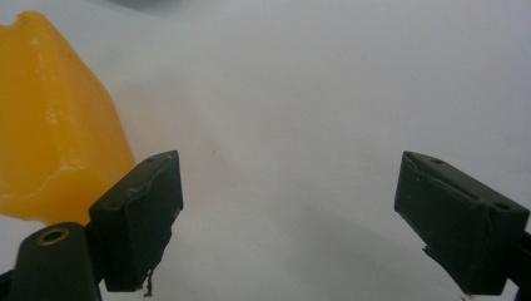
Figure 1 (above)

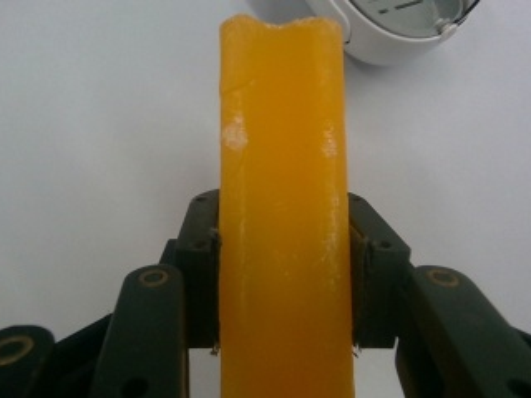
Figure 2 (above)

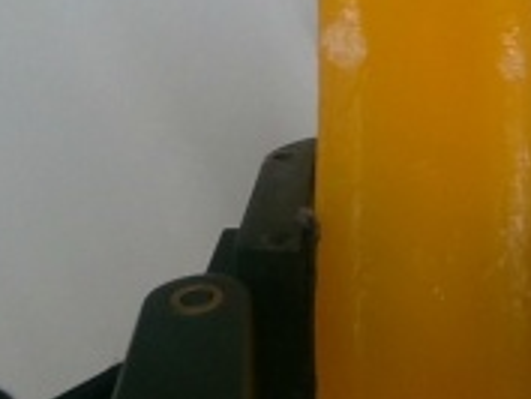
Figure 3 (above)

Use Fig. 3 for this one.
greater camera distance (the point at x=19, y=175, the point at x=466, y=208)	point at x=19, y=175
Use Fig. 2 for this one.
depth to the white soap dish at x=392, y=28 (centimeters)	19.1
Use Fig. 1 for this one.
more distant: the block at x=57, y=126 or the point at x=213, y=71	point at x=213, y=71
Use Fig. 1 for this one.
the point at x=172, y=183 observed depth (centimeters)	8.9
